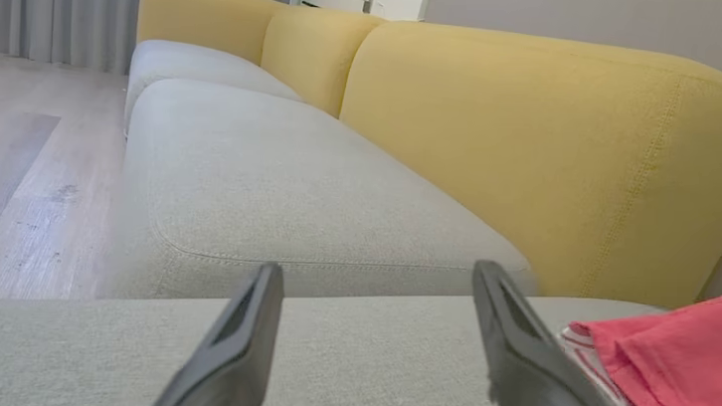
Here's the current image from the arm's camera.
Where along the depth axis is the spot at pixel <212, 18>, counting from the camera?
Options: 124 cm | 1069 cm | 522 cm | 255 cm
255 cm
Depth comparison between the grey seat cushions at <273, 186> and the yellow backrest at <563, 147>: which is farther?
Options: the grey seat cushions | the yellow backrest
the yellow backrest
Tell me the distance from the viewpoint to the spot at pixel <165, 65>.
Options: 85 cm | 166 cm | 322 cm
166 cm
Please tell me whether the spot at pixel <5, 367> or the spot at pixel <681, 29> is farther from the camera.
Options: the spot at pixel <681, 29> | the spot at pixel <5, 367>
the spot at pixel <681, 29>
